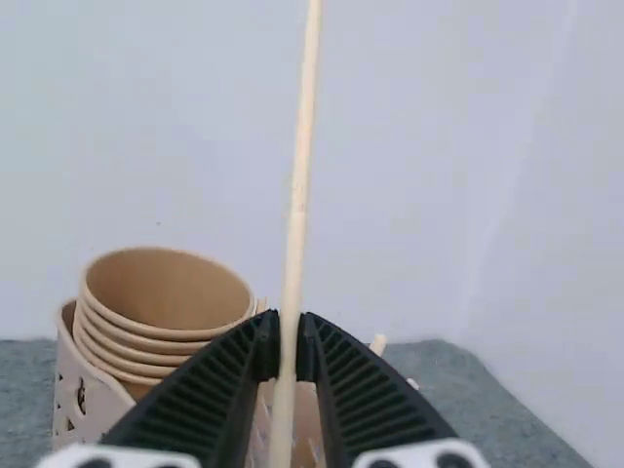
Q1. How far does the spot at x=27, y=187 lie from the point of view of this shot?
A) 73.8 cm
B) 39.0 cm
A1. B) 39.0 cm

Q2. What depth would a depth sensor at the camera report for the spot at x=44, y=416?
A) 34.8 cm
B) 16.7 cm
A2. A) 34.8 cm

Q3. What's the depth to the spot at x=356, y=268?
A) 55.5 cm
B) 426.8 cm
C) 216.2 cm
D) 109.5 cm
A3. A) 55.5 cm

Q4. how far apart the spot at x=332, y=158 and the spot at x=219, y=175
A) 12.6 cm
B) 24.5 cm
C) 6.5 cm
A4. A) 12.6 cm

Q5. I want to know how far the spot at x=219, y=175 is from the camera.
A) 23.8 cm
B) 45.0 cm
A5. B) 45.0 cm

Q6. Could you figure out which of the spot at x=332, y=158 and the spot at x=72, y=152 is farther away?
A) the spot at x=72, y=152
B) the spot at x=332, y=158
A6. B) the spot at x=332, y=158

